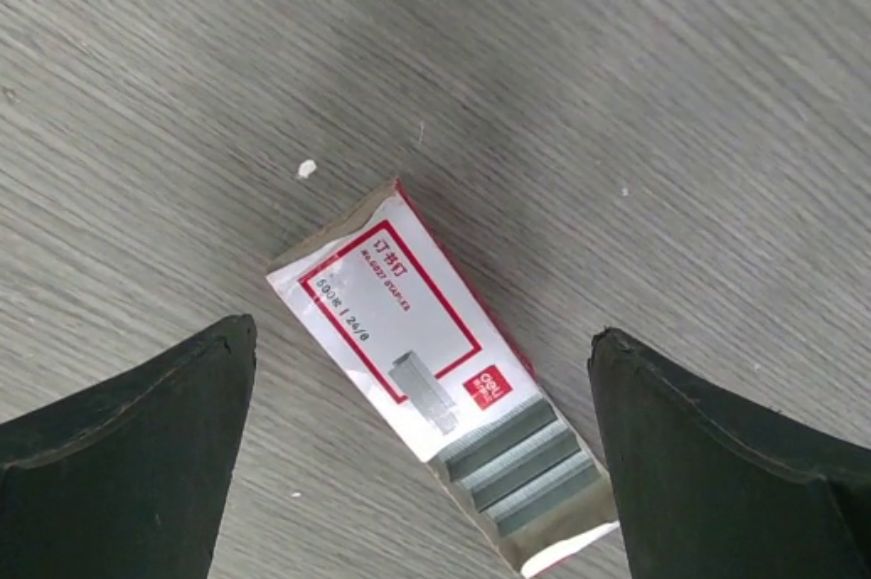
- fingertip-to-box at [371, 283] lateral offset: left: 1.2 cm
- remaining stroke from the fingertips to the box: 1.7 cm
